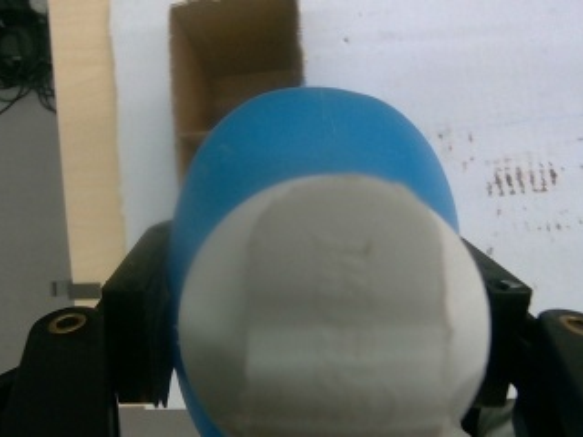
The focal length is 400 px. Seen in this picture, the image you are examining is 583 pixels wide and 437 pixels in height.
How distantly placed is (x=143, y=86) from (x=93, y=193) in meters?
0.147

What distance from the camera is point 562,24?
443mm

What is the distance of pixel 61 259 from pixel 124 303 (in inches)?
50.18

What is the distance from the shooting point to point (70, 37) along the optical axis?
47.5 centimetres

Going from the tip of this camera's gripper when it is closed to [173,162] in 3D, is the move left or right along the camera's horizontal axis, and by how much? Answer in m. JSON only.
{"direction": "left", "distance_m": 0.140}

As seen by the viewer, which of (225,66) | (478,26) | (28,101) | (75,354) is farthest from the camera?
(28,101)

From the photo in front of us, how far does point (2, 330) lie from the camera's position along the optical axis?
1.155 m

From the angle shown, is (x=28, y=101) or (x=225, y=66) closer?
(x=225, y=66)

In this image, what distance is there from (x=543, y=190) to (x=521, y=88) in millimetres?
112

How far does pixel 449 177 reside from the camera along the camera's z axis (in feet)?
1.475

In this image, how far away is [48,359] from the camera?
0.058m

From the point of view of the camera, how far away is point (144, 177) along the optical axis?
1.518 feet

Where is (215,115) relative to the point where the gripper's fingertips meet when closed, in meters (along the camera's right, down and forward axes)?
(-0.087, -0.125, 0.334)

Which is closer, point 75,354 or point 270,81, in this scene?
point 75,354

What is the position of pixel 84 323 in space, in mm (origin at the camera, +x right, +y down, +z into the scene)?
(-37, 19, 67)

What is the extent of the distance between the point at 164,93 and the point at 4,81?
1005 millimetres

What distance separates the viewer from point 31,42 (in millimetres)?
1092

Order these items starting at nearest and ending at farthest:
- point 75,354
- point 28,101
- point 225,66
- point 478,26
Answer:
point 75,354, point 225,66, point 478,26, point 28,101

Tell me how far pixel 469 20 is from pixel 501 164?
16.1cm

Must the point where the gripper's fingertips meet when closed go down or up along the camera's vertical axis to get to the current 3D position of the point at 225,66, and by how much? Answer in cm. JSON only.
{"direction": "up", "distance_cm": 17.0}

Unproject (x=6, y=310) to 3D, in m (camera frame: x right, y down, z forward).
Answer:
(-0.891, 0.288, 1.154)

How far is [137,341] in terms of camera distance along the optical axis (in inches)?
2.84

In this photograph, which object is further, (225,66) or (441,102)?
(441,102)

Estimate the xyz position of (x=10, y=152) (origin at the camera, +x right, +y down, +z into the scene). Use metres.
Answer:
(-0.872, -0.206, 1.146)

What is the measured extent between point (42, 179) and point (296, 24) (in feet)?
3.739

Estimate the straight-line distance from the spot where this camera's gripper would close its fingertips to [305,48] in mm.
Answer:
393

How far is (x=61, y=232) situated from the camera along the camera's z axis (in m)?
1.145
